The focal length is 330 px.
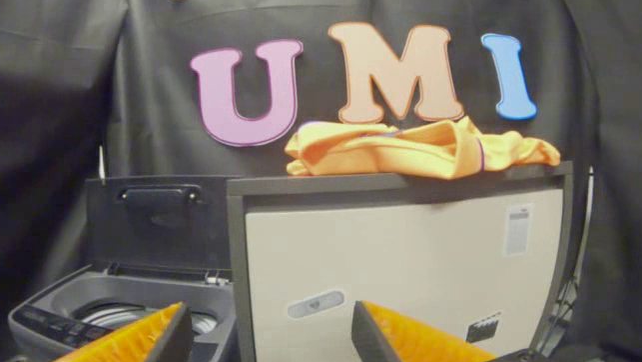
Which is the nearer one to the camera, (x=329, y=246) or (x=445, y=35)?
(x=329, y=246)

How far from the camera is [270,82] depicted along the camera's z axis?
77.4 centimetres

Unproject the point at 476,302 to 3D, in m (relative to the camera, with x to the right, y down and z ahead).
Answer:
(0.169, 0.145, 0.297)

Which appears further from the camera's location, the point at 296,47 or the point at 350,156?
the point at 296,47

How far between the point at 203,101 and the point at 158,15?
345mm

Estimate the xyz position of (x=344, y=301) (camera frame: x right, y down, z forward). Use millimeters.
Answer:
(25, 129, 288)

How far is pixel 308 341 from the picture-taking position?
0.948 feet

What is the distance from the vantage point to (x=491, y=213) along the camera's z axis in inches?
11.35

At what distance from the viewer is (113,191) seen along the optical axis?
55.3 cm

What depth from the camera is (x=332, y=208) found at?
0.923 feet

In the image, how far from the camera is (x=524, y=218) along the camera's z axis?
0.958 feet

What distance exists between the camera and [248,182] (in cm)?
27.5

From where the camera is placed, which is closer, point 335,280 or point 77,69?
point 335,280

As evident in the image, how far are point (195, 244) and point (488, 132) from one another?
2.532 feet

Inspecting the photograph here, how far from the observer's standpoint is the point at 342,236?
284 mm

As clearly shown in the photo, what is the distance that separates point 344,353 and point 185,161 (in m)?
0.686

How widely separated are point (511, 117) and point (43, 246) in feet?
3.954

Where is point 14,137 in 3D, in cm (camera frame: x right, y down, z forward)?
(-56.9, -9.4, 40.7)

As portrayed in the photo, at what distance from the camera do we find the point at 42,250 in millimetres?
489

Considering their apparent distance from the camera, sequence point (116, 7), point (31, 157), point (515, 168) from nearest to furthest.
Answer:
point (515, 168)
point (31, 157)
point (116, 7)

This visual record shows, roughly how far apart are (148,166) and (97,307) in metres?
0.440

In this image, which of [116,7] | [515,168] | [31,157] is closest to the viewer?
[515,168]

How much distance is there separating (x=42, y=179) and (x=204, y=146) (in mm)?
420
